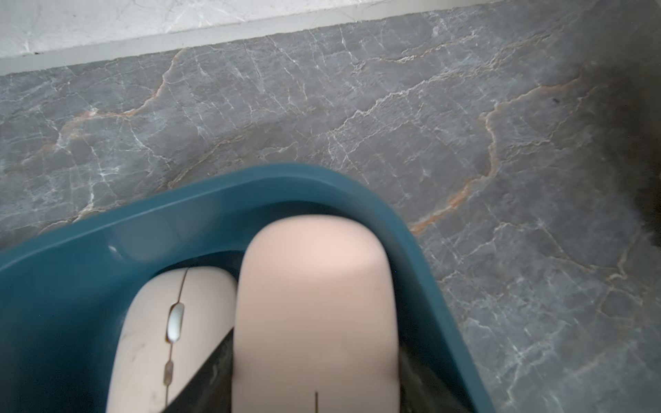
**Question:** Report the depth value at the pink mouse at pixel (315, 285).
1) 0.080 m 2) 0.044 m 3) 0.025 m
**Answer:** 1) 0.080 m

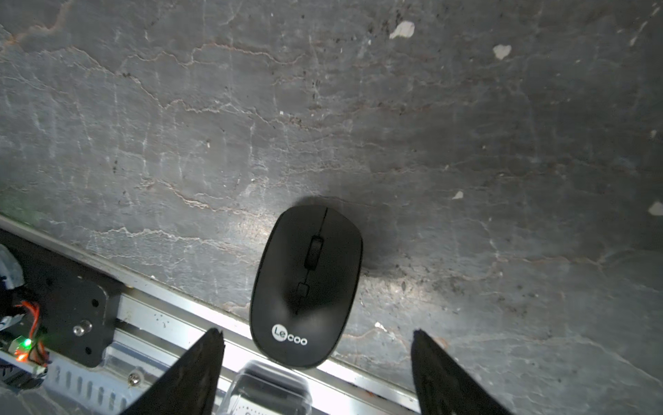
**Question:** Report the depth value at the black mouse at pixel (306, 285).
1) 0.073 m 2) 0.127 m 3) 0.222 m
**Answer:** 2) 0.127 m

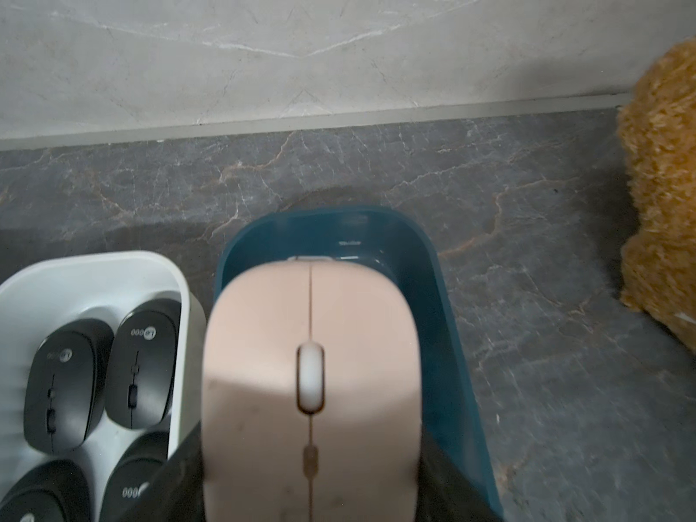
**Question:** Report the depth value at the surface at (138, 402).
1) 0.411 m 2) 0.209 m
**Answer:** 2) 0.209 m

